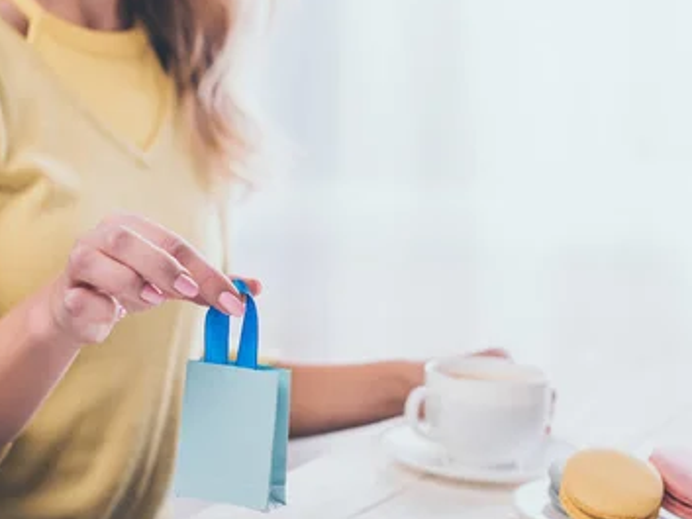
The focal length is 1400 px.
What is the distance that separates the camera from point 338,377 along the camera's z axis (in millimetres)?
1351

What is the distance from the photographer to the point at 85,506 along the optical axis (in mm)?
1191

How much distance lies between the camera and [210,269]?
85 centimetres

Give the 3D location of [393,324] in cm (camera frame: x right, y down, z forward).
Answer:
(8, 11, 239)

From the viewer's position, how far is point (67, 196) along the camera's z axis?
1168 mm

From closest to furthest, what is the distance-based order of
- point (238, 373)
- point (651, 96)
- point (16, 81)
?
1. point (238, 373)
2. point (16, 81)
3. point (651, 96)

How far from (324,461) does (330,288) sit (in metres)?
1.28

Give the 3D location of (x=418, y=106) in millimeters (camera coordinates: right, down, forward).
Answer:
(120, -253, 2318)

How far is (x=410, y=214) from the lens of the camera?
2347 mm

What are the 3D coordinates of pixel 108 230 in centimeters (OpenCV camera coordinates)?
(-14, -2, 84)

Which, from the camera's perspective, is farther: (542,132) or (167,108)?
(542,132)

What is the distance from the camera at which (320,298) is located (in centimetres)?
241

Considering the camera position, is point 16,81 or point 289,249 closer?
point 16,81

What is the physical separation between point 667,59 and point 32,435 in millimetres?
1336

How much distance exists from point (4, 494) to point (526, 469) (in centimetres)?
43

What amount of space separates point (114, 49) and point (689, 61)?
111cm

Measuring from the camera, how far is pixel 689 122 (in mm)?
2173

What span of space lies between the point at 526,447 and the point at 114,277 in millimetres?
403

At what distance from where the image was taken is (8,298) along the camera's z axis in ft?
3.78

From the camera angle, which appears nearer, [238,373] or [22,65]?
[238,373]

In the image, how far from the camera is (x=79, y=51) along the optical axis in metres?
1.29

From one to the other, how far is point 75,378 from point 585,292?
4.14ft

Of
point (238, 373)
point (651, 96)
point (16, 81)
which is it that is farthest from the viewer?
point (651, 96)
